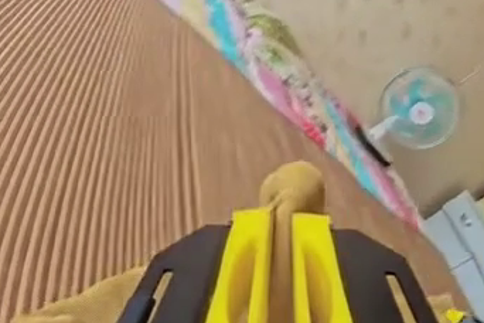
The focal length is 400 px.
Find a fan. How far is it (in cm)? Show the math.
Location: (421, 109)
Endpoints: (382, 98), (455, 127)
Size in pixels = sqrt((455 - 382)^2 + (127 - 98)^2) = 79 px
True size ≈ 39.8 cm
Depth = focal length * true size / size in pixels = 400 * 39.8 / 79 = 201.5 cm
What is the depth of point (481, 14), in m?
1.931
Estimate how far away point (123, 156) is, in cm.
41.9
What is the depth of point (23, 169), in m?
0.296
